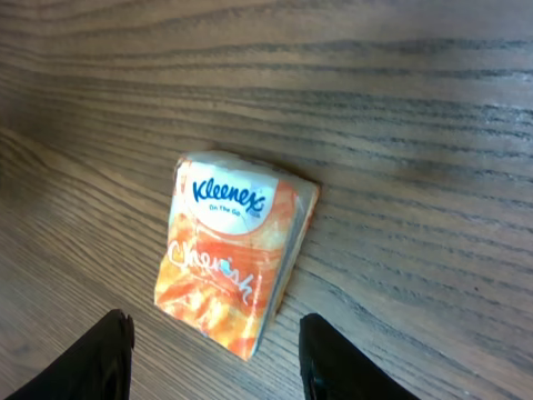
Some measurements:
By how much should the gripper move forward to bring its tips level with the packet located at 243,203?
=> Around 1.8 in to go.
